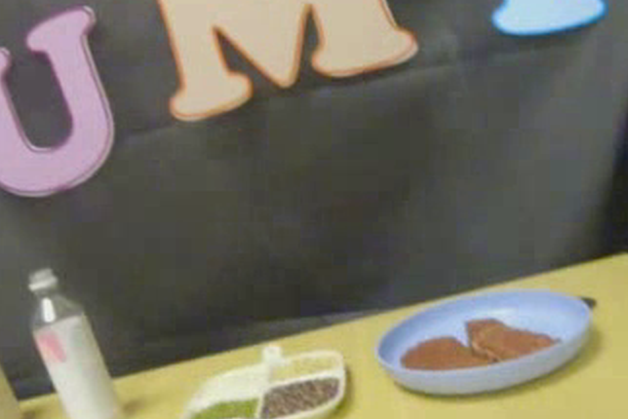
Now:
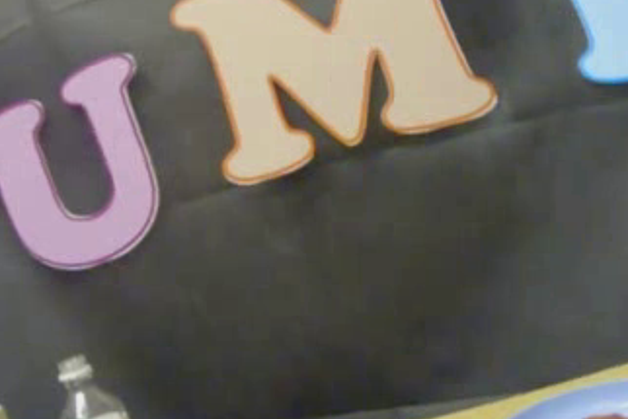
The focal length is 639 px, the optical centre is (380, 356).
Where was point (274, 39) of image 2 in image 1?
out of view
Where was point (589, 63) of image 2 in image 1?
[503, 17]
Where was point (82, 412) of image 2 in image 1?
[50, 315]
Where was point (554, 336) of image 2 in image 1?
[461, 256]
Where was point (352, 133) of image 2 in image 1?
[285, 76]
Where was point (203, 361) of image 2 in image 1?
[152, 278]
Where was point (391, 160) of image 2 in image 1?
[320, 99]
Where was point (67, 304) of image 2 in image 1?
[29, 228]
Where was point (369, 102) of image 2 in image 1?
[302, 49]
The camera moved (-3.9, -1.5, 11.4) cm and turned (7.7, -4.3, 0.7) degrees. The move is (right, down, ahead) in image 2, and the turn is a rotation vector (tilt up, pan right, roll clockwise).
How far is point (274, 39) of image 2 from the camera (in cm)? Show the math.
Same point in image 1: out of view, so can't triangulate
Depth by eye ≈ 76.2 cm
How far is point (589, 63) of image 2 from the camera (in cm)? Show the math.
Same point in image 1: (503, 17)
Lens distortion: too large to triangulate
Depth by eye ≈ 70.2 cm
